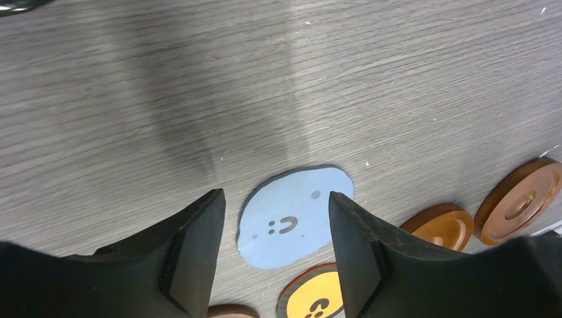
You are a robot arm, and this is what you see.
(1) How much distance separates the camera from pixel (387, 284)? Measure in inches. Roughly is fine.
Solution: 3
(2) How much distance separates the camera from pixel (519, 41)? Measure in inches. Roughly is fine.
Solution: 8
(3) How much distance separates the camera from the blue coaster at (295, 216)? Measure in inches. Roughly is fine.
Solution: 8
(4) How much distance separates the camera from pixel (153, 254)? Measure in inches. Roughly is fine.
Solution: 3
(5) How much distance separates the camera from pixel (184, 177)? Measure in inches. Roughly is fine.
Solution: 6
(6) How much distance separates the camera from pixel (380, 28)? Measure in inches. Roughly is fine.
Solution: 6
